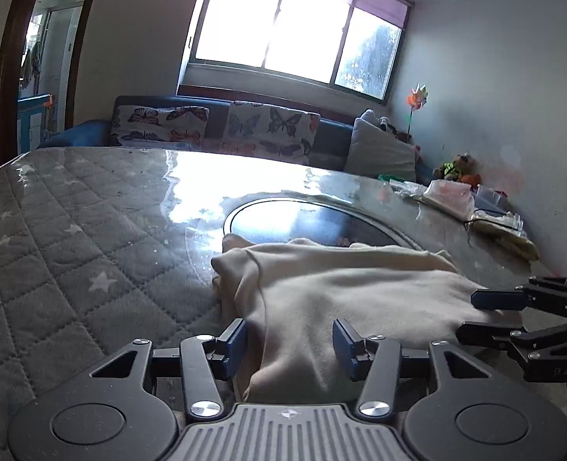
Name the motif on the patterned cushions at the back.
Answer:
Butterflies
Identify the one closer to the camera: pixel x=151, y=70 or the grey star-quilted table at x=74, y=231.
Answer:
The grey star-quilted table at x=74, y=231
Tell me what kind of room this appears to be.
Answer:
It looks like a living room in a home.
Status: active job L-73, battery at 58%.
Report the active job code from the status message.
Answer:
L-73
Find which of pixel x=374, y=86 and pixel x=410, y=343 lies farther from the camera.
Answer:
Pixel x=374, y=86
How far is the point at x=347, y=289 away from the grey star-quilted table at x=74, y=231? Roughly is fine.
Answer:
0.3 meters
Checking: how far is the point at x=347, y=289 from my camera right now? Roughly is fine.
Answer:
0.2 meters
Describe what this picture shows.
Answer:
A black robot gripper is in front of a crumpled cream cloth on a grey star-patterned surface, with a sofa, cushions and a bright window behind.
